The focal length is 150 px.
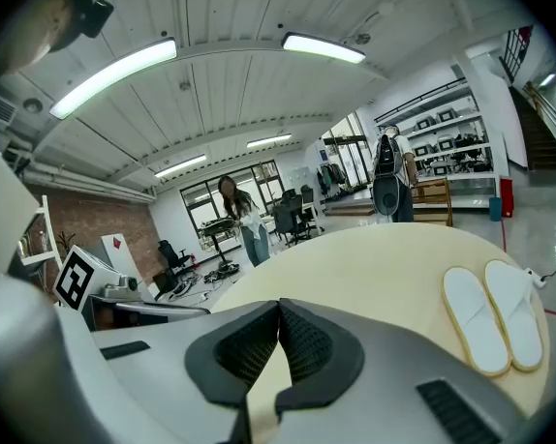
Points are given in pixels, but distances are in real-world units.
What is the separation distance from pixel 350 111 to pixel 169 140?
13.968 feet

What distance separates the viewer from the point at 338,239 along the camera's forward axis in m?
0.726

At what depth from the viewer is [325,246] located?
27.78 inches

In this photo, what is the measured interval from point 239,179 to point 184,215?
85.42 inches

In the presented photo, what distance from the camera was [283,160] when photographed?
494.3 centimetres

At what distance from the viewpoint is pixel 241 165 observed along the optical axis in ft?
15.483

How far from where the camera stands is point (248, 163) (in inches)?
187.62

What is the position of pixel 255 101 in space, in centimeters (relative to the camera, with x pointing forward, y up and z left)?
(221.6, 218.3, 41.2)

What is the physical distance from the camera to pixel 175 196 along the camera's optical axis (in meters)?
4.226

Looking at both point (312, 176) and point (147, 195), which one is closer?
point (147, 195)

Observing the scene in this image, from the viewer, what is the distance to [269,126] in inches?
121.65

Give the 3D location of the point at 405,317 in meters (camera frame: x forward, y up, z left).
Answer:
(0.202, -0.188, -0.252)

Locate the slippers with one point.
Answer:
[492,316]

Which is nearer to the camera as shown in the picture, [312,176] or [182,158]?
[182,158]

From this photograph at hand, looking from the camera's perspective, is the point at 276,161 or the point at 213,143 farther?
the point at 276,161

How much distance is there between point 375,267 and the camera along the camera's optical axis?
1.307 ft

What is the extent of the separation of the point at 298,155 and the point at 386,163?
422.8cm

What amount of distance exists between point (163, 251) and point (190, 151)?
2.721 m
